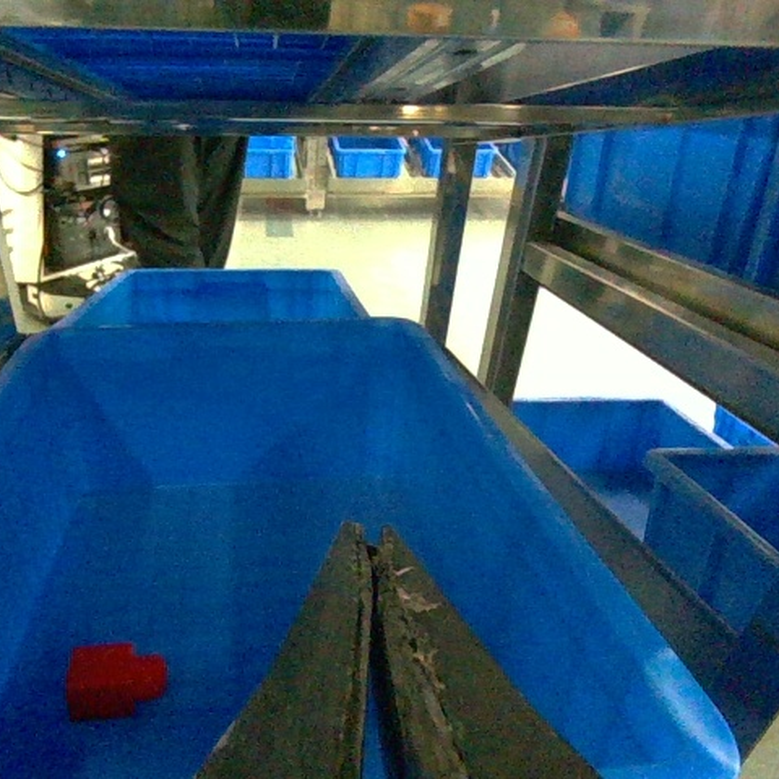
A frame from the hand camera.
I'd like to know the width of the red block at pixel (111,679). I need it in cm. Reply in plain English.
My estimate is 5.6 cm.

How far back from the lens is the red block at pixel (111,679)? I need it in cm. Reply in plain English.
I'd say 37.9 cm.

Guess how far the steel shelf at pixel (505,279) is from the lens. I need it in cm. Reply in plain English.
96.1 cm, roughly.

